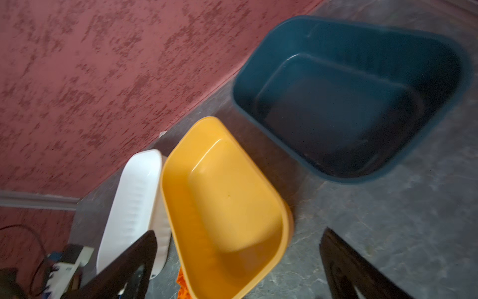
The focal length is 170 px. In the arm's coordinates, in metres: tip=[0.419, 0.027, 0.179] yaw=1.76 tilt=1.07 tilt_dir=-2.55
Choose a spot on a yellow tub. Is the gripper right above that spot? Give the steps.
Yellow tub: pixel (229, 216)
Where the gripper would land: (293, 238)
Error right in the picture ≈ -0.119 m
Error up in the picture ≈ 0.030 m
Picture right, in the arm's axes = (cos(yaw), sin(yaw)) = (cos(1.76), sin(1.76)) = (-0.188, 0.982)
Picture up, in the arm's axes = (-sin(yaw), cos(yaw)) = (-0.982, -0.188)
Move = error right * picture right + error up * picture up = -0.119 * (-0.188, 0.982) + 0.030 * (-0.982, -0.188) = (-0.007, -0.122) m
Target = tip + move = (0.419, 0.027) + (-0.007, -0.122) = (0.412, -0.095) m
Length of the move = sqrt((-0.007)^2 + (-0.122)^2) = 0.122 m
Lined up (within 0.02 m)? 0.122 >= 0.02, so no
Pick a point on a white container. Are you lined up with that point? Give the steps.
White container: pixel (138, 215)
Where the gripper would land: (293, 238)
Error right in the picture ≈ -0.400 m
Error up in the picture ≈ 0.047 m
Picture right, in the arm's axes = (cos(yaw), sin(yaw)) = (cos(1.76), sin(1.76)) = (-0.188, 0.982)
Picture up, in the arm's axes = (-sin(yaw), cos(yaw)) = (-0.982, -0.188)
Move = error right * picture right + error up * picture up = -0.400 * (-0.188, 0.982) + 0.047 * (-0.982, -0.188) = (0.029, -0.402) m
Target = tip + move = (0.419, 0.027) + (0.029, -0.402) = (0.448, -0.375) m
Length of the move = sqrt(0.029^2 + (-0.402)^2) = 0.403 m
Lined up (within 0.02 m)? 0.403 >= 0.02, so no
